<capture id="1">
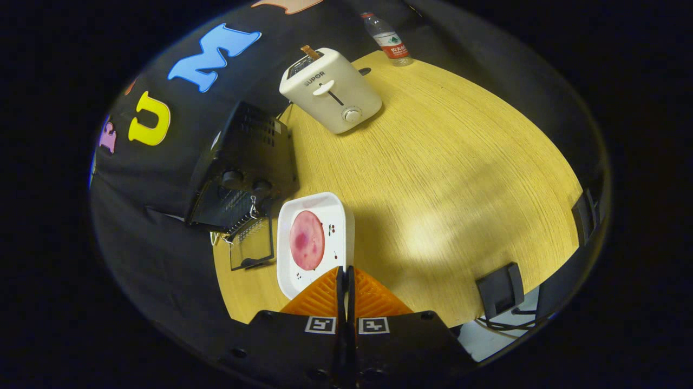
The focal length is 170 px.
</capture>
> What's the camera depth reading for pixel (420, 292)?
About 16.8 cm
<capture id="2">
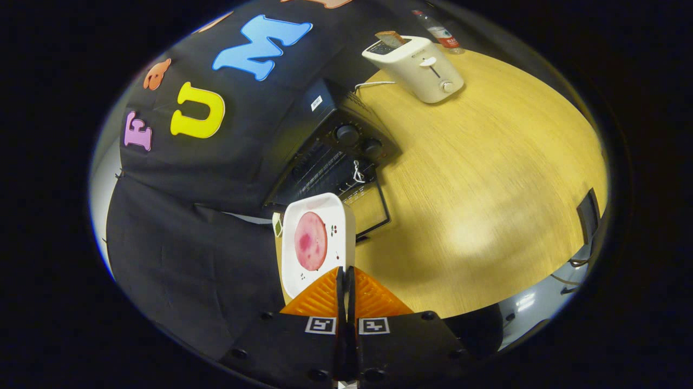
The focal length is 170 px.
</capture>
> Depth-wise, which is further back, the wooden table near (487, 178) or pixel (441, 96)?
Pixel (441, 96)
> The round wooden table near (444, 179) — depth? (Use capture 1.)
About 20.8 cm
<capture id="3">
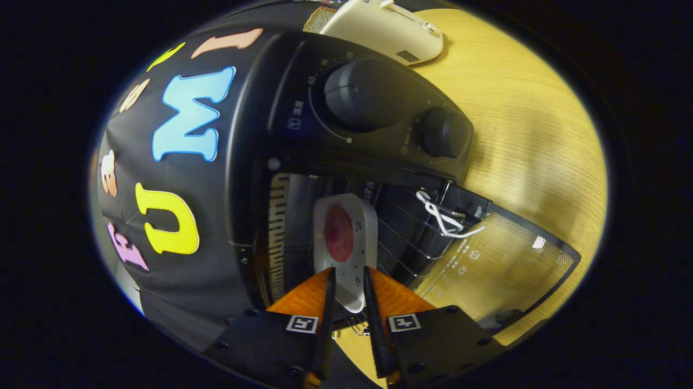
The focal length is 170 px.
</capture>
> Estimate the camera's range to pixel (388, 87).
About 6.0 cm
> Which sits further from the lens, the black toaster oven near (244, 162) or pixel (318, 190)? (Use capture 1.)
Pixel (318, 190)
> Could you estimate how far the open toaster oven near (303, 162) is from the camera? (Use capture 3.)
About 7.1 cm
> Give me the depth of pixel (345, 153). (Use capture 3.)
About 7.8 cm
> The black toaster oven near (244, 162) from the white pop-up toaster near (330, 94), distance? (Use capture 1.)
About 19.5 cm
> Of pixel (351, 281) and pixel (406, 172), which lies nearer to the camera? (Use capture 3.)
Pixel (406, 172)
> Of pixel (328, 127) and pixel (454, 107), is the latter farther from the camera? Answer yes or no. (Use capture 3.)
Yes
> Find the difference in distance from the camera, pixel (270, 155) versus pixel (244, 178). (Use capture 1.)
About 4.9 cm
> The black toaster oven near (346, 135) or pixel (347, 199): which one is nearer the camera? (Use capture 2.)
The black toaster oven near (346, 135)
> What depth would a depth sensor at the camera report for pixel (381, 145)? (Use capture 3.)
About 8.4 cm
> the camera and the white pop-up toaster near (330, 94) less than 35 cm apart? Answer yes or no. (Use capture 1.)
Yes
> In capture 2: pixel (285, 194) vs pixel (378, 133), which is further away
Pixel (285, 194)
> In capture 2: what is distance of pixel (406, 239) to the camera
About 29.4 cm
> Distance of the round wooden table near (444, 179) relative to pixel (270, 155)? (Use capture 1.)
About 31.9 cm
